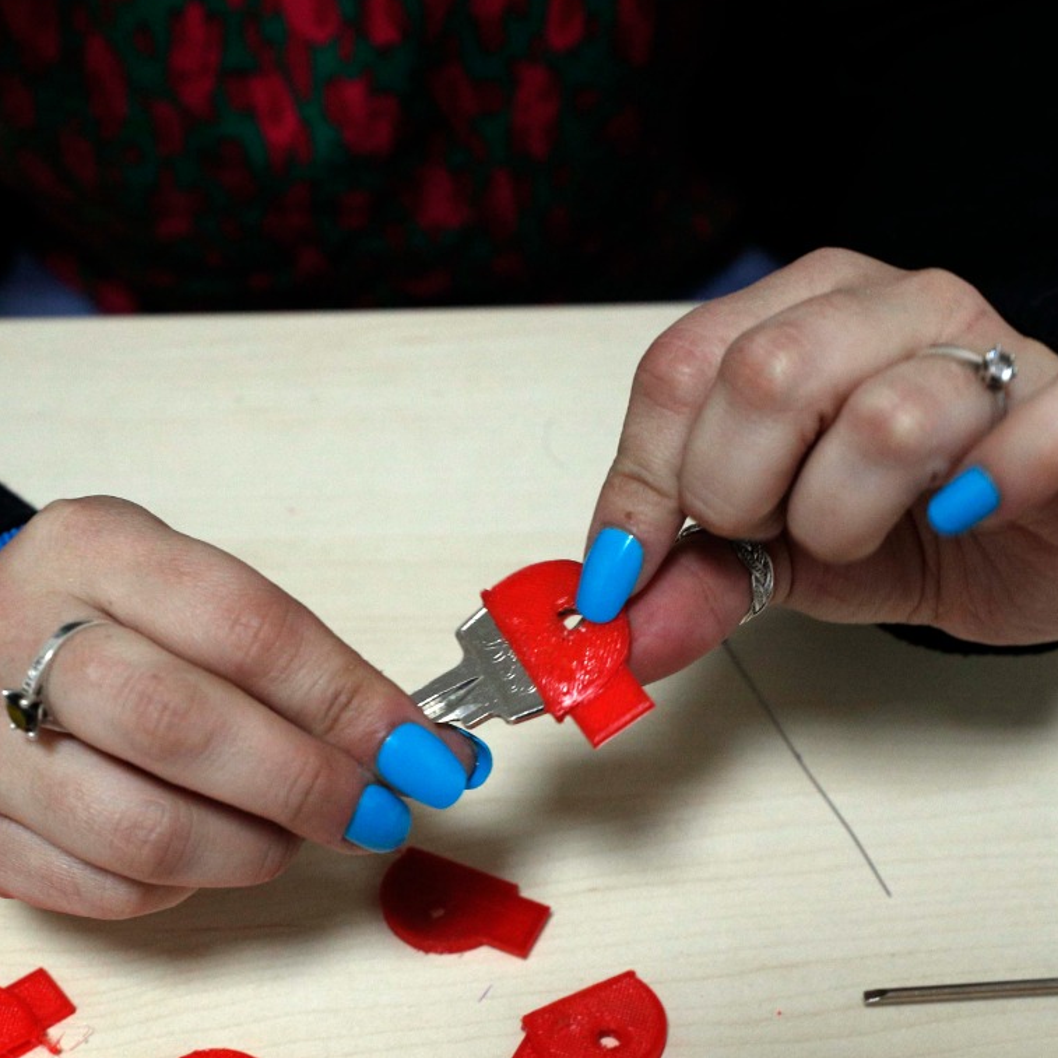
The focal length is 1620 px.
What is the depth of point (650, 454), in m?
0.33
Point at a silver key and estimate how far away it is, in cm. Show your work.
Pixel: (480, 681)
Opposite edges: (418, 706), (520, 663)
Size in the image = √((520 − 418)² + (706 − 663)²) = 111 px
Real size ≈ 2.4 cm
Depth = focal length × real size ÷ size in the image = 1620 × 2.4 ÷ 111 = 35.0 cm
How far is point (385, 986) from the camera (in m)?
0.36
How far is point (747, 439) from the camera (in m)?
0.31
